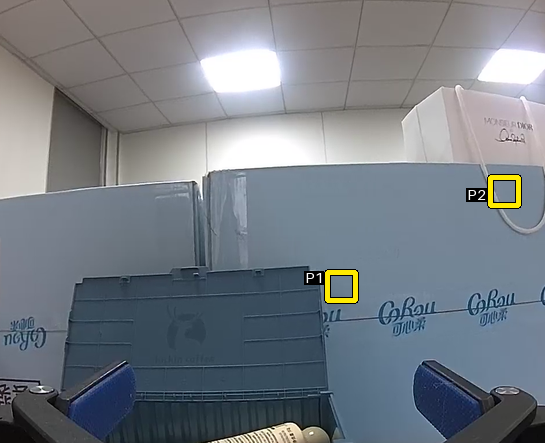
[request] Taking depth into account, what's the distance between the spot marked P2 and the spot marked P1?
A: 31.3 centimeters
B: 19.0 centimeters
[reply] B
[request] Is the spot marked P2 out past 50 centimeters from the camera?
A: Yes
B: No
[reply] B
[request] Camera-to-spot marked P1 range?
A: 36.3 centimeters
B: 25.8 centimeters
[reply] A
